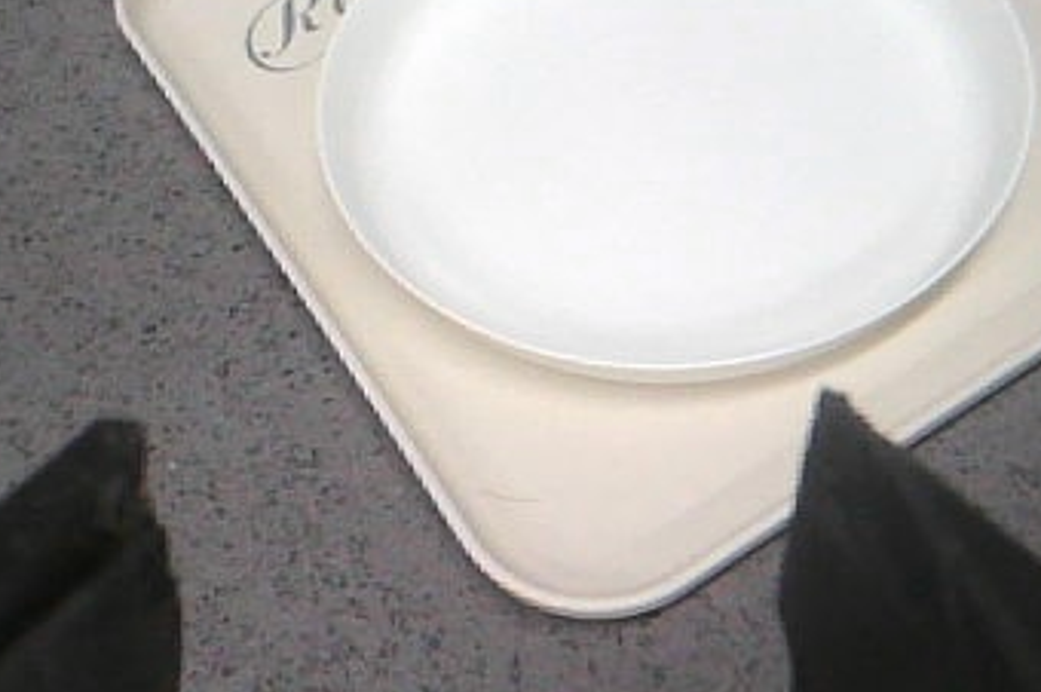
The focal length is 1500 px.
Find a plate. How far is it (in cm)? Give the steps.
Pixel: (678, 108)
Endpoints: (319, 113), (1030, 113)
Size in the image = 1030 - 319 = 711 px
Physical size ≈ 18.2 cm
Distance from the camera = focal length × physical size / size in the image = 1500 × 18.2 / 711 = 38.4 cm
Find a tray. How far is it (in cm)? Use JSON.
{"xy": [595, 497], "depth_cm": 33.8}
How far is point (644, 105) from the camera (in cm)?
40.8
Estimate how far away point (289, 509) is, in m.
0.346
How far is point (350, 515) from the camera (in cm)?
34.4
